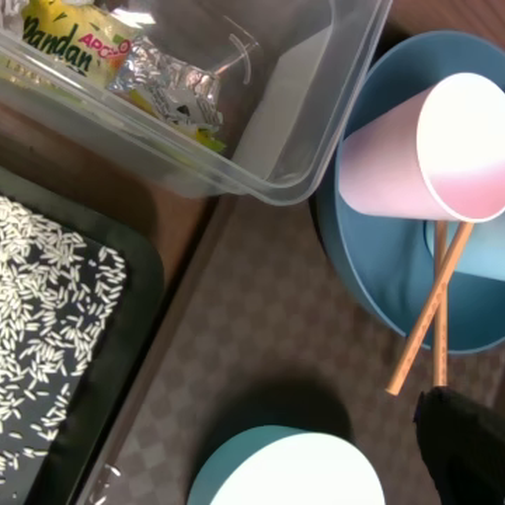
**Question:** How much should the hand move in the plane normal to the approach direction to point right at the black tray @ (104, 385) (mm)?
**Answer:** left by 52 millimetres, down by 101 millimetres

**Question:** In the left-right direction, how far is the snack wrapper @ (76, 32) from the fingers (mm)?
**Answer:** left by 63 millimetres

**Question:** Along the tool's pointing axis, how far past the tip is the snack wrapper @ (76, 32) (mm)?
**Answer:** 188 millimetres

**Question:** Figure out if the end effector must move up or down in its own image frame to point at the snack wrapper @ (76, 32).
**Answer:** up

